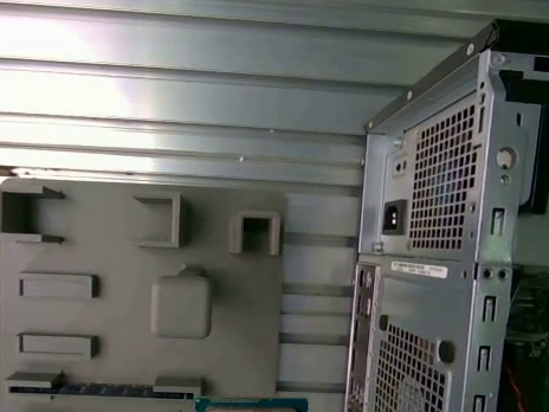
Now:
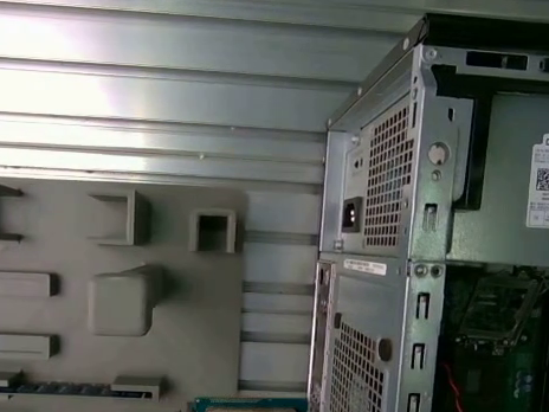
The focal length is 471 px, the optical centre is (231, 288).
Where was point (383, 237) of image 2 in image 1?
[434, 240]
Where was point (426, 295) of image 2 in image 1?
[493, 298]
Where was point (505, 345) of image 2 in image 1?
[543, 346]
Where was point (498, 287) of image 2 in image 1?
[535, 288]
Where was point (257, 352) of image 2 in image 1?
[295, 353]
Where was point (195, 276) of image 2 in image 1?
[235, 278]
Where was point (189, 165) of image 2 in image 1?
[229, 167]
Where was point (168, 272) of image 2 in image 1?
[209, 274]
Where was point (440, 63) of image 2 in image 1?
[508, 68]
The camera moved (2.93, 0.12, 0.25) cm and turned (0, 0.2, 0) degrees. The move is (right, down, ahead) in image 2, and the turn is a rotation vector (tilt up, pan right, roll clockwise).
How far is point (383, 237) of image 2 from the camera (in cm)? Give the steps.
Same point in image 1: (434, 240)
Lens distortion: small
Corrected for the turn = (434, 240) rotated by (0, -0.2, 0) degrees = (432, 240)
Parallax in x = 432 - 383 = 49 px
Pixels from centre = 432 - 231 = 201 px
Depth = (focal length * move right - pixels from centre * move ahead) / parallax = (471 * 2.93 - 201 * 0.25) / 49 = (1380.03 - 50.25) / 49 = 1329.78 / 49 = 27.1 cm
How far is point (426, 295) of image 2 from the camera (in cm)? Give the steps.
Same point in image 1: (493, 298)
Lens distortion: small
Corrected for the turn = (493, 298) rotated by (0, -0.2, 0) degrees = (491, 298)
Parallax in x = 491 - 426 = 65 px
Pixels from centre = 491 - 231 = 260 px
Depth = (focal length * move right - pixels from centre * move ahead) / parallax = (471 * 2.93 - 260 * 0.25) / 65 = (1380.03 - 65) / 65 = 1315.03 / 65 = 20.2 cm
